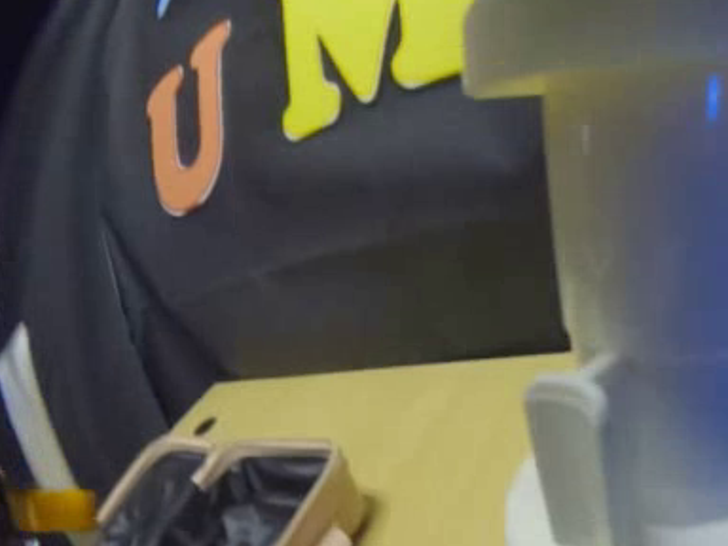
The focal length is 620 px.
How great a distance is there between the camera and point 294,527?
46.0cm

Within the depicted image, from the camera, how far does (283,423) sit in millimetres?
844

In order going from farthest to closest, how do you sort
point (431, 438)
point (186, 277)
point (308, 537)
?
point (186, 277) → point (431, 438) → point (308, 537)

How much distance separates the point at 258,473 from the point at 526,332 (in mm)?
393

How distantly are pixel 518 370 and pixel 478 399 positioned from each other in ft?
0.231

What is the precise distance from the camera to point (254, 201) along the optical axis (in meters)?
0.902

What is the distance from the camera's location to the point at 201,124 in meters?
0.891

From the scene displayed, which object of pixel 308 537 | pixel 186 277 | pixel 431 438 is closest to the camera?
pixel 308 537

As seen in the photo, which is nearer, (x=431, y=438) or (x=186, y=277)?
(x=431, y=438)

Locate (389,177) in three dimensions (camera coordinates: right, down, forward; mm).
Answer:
(25, -135, 791)

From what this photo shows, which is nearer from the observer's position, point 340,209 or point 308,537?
point 308,537

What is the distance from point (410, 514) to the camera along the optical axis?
53.4 centimetres

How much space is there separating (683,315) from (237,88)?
902 millimetres

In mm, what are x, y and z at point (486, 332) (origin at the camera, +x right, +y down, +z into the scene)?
(163, 89, 806)

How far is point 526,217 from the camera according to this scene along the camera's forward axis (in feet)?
2.364

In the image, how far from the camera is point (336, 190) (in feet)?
2.740

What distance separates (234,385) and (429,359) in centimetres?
39.7

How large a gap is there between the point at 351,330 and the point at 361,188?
9.08 inches

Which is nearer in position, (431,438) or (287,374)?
(431,438)

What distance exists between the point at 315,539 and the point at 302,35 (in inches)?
26.59

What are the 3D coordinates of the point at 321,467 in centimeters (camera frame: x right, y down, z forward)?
(-4.8, 19.3, 55.5)

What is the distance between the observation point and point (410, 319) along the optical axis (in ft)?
2.797

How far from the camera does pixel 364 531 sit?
1.761 ft
